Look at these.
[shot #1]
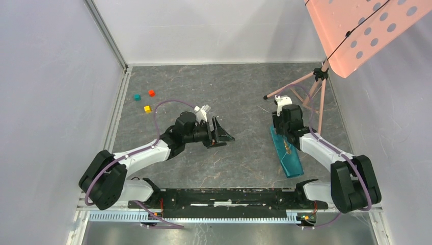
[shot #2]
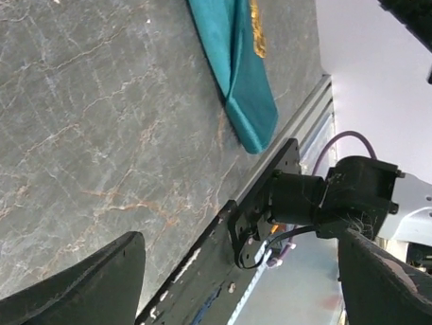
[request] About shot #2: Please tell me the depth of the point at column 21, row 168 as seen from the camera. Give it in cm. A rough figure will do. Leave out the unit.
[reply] 23
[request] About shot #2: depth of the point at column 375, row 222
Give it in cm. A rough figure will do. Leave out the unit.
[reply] 41
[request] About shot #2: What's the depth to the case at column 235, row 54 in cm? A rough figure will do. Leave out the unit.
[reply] 39
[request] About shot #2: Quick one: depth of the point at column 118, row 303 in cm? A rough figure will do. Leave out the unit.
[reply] 12
